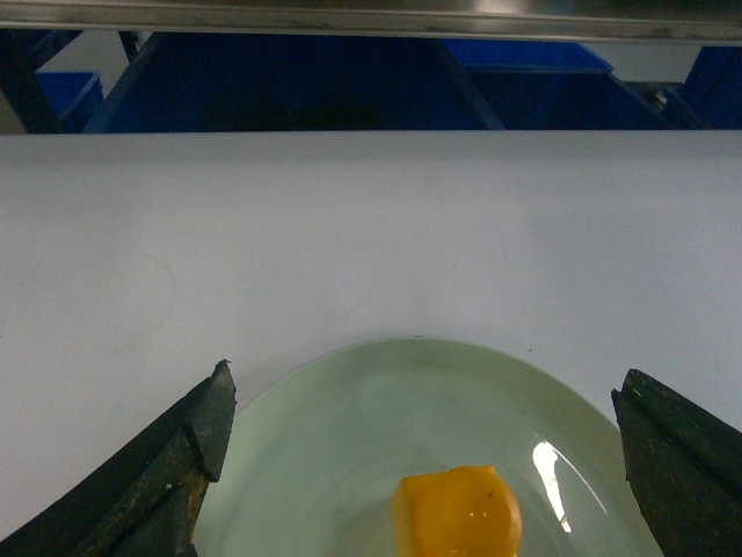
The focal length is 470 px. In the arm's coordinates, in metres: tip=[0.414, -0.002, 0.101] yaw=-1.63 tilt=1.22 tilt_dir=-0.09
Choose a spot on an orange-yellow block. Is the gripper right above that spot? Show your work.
Orange-yellow block: pixel (459, 511)
Spot straight below the gripper: (399, 474)
Gap right in the picture: about 0.015 m
Gap up in the picture: about -0.013 m
Picture right, in the arm's axes = (cos(yaw), sin(yaw)) = (cos(-1.63), sin(-1.63)) = (-0.059, -0.998)
Picture up, in the arm's axes = (-sin(yaw), cos(yaw)) = (0.998, -0.059)
Move = gap right * picture right + gap up * picture up = 0.015 * (-0.059, -0.998) + (-0.013) * (0.998, -0.059) = (-0.014, -0.014) m
Target = tip + move = (0.414, -0.002) + (-0.014, -0.014) = (0.400, -0.016) m
Length of the move = sqrt((-0.014)^2 + (-0.014)^2) = 0.01980 m
Lined up (within 0.02 m)? 0.01980 < 0.02, so yes
